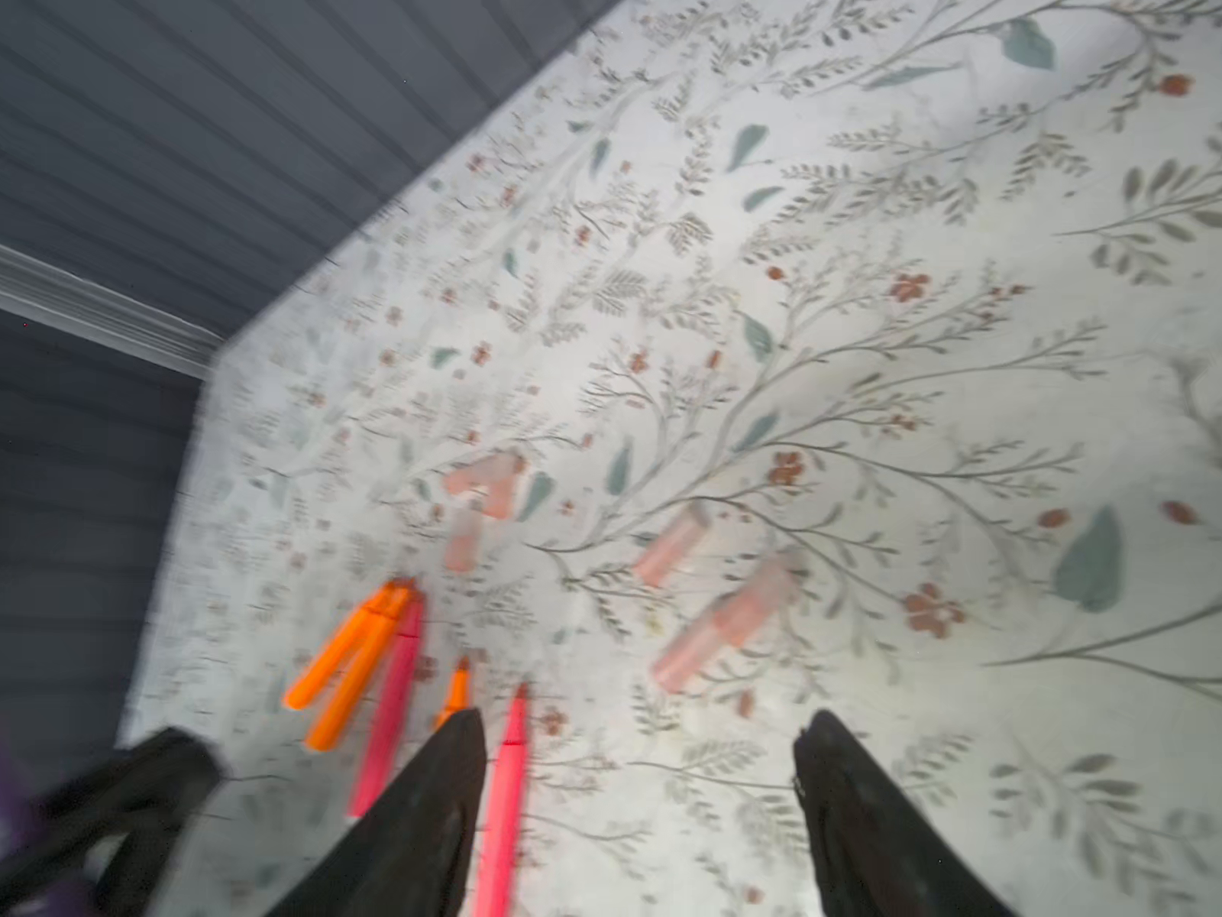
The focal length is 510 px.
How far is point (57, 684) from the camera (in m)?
0.512
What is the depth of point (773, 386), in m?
0.243
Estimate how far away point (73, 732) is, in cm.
51.1
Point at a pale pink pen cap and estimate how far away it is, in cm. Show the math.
Position in the image: (688, 526)
Edge pixels: (641, 579), (704, 510)
Span in pixels = sqrt((704 - 641)^2 + (579 - 510)^2) = 93 px
Actual span: about 4.5 cm
Depth = focal length * actual span / span in pixels = 510 * 4.5 / 93 = 24.7 cm
